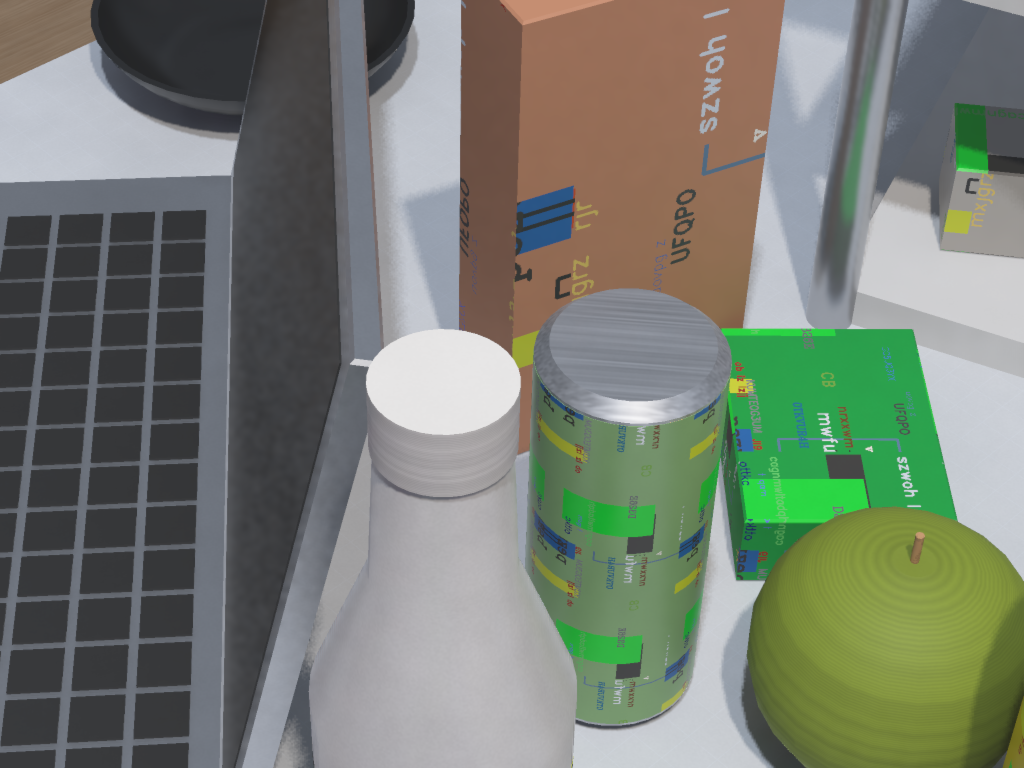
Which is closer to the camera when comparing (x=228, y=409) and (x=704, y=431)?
(x=704, y=431)

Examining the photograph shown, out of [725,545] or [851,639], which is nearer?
[851,639]

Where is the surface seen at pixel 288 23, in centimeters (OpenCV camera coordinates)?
(-7.1, -11.4, 67.5)

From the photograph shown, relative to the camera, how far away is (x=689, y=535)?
59.0cm

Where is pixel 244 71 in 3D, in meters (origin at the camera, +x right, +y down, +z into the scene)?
(-0.110, -0.129, 0.879)

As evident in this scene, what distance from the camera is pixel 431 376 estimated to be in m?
0.41

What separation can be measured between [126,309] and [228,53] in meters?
0.17

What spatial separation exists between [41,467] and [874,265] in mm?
305

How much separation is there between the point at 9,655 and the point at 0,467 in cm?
8.1

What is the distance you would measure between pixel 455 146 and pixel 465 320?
0.15m

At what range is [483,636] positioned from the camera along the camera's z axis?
44.3 cm

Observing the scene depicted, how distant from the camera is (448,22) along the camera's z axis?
91.5 centimetres

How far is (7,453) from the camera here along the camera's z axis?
702 millimetres

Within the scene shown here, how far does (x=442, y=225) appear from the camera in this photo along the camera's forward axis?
815mm

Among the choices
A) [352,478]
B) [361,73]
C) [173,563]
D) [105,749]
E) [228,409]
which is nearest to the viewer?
[352,478]

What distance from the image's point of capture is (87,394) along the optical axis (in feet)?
2.37

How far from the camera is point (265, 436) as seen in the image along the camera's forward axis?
1.965 feet

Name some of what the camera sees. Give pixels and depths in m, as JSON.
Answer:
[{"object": "box", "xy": [823, 435], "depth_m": 0.695}]
